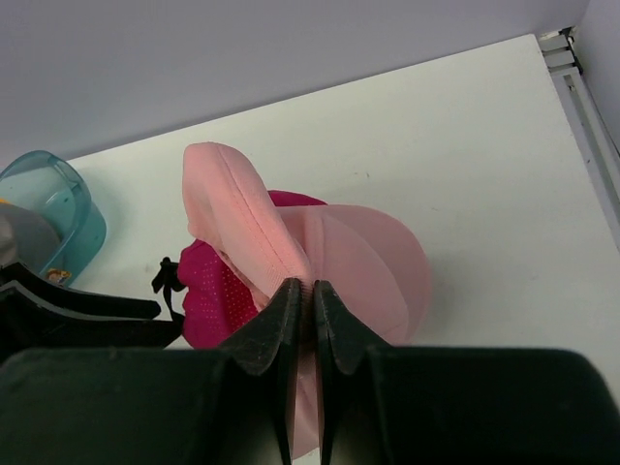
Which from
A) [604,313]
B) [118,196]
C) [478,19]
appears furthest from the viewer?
[118,196]

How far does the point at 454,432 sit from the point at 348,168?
53.2 cm

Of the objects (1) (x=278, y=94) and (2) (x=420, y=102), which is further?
(1) (x=278, y=94)

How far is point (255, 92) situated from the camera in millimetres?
614

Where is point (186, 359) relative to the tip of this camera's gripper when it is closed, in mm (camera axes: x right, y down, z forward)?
(-8, -8, -116)

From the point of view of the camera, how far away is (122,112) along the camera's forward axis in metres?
0.639

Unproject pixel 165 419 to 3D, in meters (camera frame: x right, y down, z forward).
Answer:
(-0.011, 0.015, 0.030)

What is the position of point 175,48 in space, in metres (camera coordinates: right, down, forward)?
(-0.184, -0.253, 0.525)

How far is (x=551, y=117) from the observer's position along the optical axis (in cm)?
48.2

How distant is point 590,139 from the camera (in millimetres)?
467

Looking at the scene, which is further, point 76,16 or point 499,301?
point 76,16

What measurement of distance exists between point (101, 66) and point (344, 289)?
0.551 meters

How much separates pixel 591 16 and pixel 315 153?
0.402 meters

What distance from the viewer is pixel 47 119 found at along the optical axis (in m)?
0.644

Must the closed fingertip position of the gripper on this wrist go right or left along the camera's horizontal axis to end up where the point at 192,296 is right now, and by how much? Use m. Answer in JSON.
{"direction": "left", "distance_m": 0.081}

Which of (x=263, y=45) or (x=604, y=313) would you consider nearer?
(x=604, y=313)

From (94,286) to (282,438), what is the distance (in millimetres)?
647

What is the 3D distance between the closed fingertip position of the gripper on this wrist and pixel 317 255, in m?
0.023

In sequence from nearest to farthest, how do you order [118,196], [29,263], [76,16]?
[76,16], [29,263], [118,196]

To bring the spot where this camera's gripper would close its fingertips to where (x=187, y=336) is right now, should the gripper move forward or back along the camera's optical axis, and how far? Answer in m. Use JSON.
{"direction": "forward", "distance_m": 0.140}

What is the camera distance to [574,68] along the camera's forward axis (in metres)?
0.512

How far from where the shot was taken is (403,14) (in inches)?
19.47

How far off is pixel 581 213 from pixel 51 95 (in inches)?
29.88

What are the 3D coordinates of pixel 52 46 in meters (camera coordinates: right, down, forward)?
(-0.346, -0.250, 0.511)

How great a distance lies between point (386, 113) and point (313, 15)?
16.6cm

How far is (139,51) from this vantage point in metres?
0.527

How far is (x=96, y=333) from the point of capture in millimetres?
261
